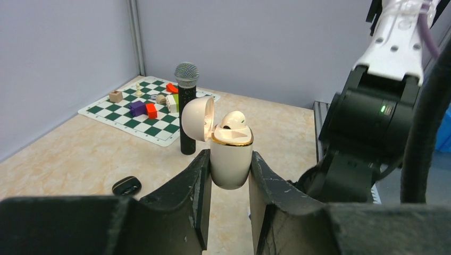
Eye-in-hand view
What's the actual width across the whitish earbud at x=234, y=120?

0.5 in.

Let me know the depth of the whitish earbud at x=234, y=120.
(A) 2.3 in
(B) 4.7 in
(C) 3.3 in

(B) 4.7 in

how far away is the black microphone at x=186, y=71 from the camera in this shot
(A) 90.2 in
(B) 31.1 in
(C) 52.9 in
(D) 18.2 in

(D) 18.2 in

